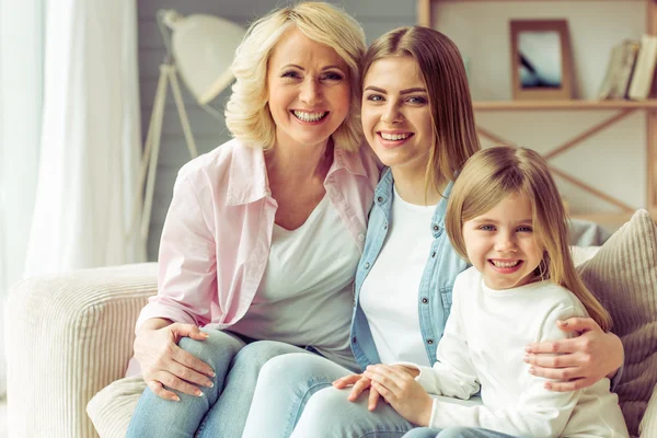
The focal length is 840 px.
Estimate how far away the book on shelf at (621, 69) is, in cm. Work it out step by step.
Edges: (627, 39), (611, 99)
Physical size ≈ 27.0 cm
Size in pixels = √((627 − 611)² + (99 − 39)²) = 62 px
Depth = focal length × physical size ÷ size in pixels = 840 × 27.0 ÷ 62 = 365.8 cm
